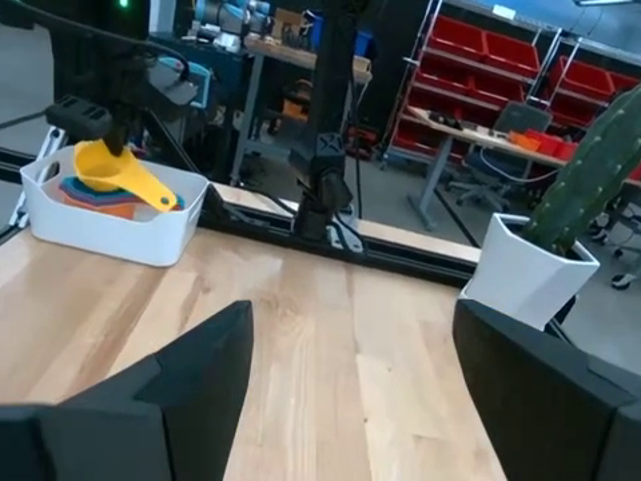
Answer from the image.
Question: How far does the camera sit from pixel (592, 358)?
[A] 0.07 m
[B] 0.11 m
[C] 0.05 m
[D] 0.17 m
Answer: A

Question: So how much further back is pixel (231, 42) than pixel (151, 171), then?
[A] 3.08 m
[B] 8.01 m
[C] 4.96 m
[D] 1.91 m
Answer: D

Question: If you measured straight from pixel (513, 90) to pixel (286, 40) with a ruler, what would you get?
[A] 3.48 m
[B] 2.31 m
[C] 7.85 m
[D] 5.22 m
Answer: B

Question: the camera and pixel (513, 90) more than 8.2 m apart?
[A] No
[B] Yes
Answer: A

